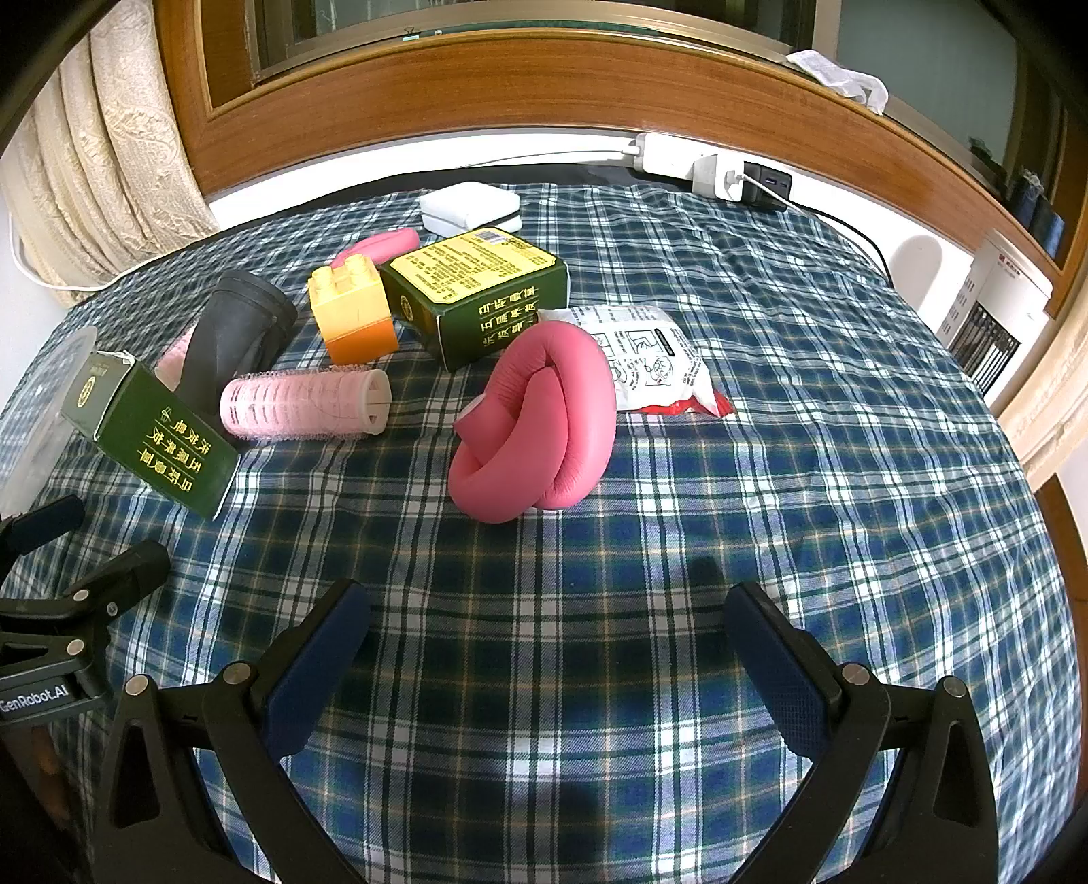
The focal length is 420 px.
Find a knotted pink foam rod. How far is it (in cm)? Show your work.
Location: (536, 422)
Endpoints: (479, 521), (598, 345)
Span in pixels = sqrt((598 - 479)**2 + (521 - 345)**2) = 212 px
True span ~ 6.2 cm
Depth = focal length * true span / span in pixels = 420 * 6.2 / 212 = 12.3 cm
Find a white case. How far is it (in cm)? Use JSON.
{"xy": [470, 203], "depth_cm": 22.9}
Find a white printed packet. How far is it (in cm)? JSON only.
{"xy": [647, 360], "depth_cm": 13.6}
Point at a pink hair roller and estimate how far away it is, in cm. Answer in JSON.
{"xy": [306, 402], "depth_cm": 12.9}
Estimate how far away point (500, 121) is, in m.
0.308
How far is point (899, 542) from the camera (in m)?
0.118
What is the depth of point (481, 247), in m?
0.176
